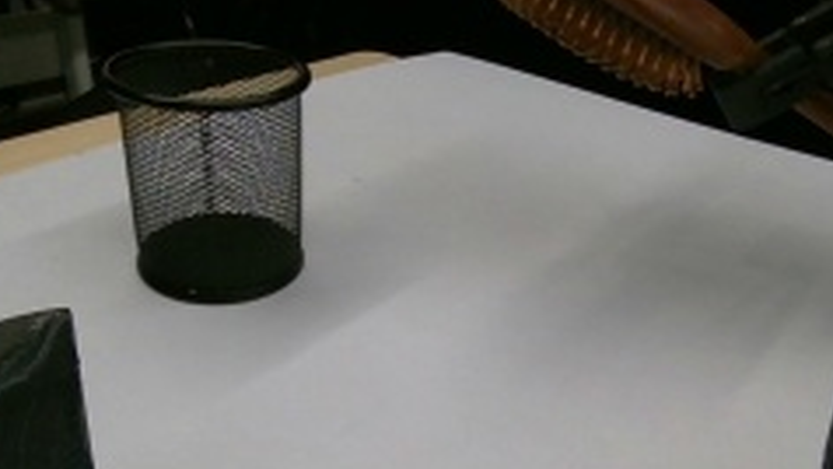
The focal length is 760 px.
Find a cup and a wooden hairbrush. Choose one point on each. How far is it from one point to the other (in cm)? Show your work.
Cup: at (211, 264), depth ~ 34.8 cm
Wooden hairbrush: at (628, 19), depth ~ 33.5 cm
Offset across the image ~ 21.6 cm
Depth offset = 34.8 - 33.5 = 1.3 cm
Total distance = sqrt(offset across the image**2 + depth offset**2) = sqrt(21.6**2 + 1.3**2) = 21.6 cm
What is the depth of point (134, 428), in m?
0.291
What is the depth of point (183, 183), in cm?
32.4
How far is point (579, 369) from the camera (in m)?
0.343
